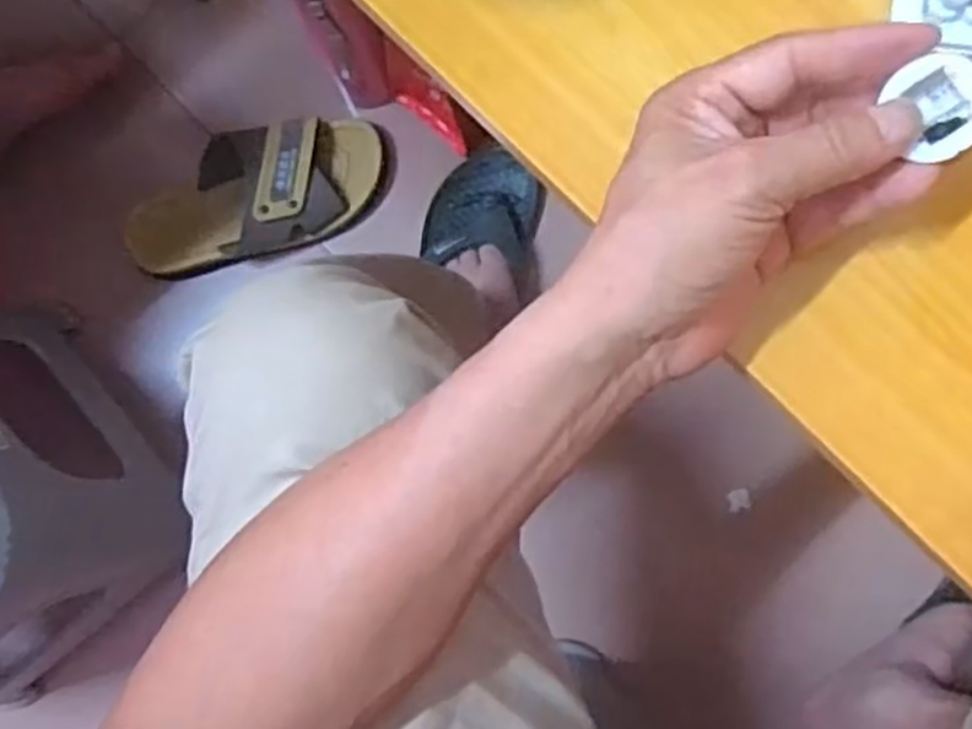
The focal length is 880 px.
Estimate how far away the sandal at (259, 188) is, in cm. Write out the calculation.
Endpoints: (126, 222), (391, 157)
Physical size: about 26.1 cm
Size in pixels = sqrt((391 - 126)^2 + (222 - 157)^2) = 273 px
Depth = focal length * physical size / size in pixels = 880 * 26.1 / 273 = 84.1 cm
